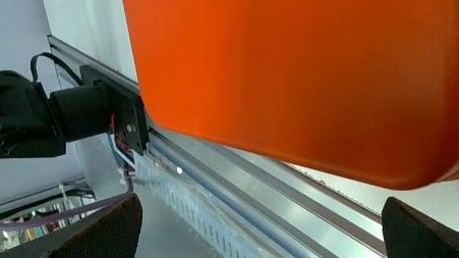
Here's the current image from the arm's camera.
Compared with the jaws, the orange box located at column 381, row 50 is off to the right.
